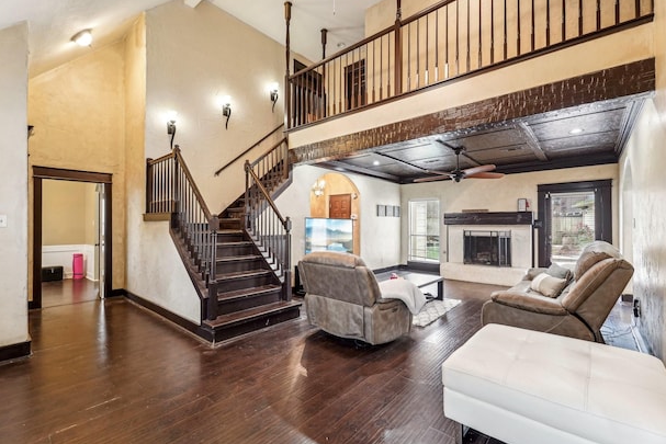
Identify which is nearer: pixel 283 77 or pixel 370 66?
pixel 370 66

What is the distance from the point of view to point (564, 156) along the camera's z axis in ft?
20.0

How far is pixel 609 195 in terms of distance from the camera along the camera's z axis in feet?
19.6

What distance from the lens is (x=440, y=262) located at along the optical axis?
26.7 ft

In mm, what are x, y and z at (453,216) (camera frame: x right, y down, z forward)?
(3020, -137, 7807)

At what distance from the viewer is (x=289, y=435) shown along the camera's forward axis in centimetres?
203

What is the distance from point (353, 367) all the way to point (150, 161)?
445 cm

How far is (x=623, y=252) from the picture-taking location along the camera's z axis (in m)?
5.24

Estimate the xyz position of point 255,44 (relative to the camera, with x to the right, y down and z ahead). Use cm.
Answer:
(-166, -378, 666)

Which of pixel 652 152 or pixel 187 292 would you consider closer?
pixel 652 152

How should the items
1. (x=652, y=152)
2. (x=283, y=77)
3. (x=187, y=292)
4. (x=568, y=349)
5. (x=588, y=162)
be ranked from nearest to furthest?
(x=568, y=349), (x=652, y=152), (x=187, y=292), (x=588, y=162), (x=283, y=77)

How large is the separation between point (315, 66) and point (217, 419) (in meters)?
5.17

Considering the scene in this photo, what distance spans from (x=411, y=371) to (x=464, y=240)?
5476 millimetres

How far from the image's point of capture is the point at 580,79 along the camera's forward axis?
115 inches

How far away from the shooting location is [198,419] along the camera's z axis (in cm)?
220

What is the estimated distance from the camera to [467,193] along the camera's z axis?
7749 millimetres

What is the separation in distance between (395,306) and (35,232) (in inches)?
226

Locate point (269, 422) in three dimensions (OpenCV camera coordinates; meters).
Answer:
(-0.44, 1.40, 2.16)

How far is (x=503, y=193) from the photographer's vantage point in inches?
285

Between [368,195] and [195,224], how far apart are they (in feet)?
15.5

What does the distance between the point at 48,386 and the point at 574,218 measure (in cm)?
843

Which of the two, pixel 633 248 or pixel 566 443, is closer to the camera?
pixel 566 443

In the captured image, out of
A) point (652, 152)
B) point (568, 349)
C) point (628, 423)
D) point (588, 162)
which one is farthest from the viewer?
point (588, 162)
